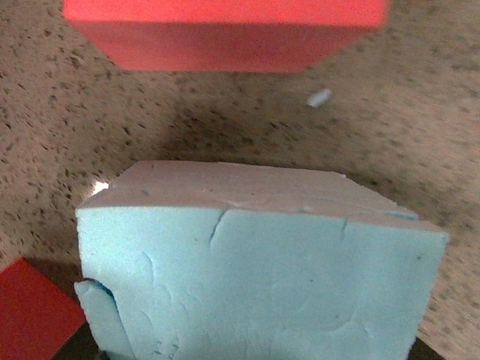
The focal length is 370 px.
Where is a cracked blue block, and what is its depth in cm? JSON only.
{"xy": [255, 297], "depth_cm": 6.3}
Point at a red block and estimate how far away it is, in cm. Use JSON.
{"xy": [190, 32], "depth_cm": 7.2}
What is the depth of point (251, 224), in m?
0.061
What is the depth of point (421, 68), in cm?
12.3
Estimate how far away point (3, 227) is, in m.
0.132
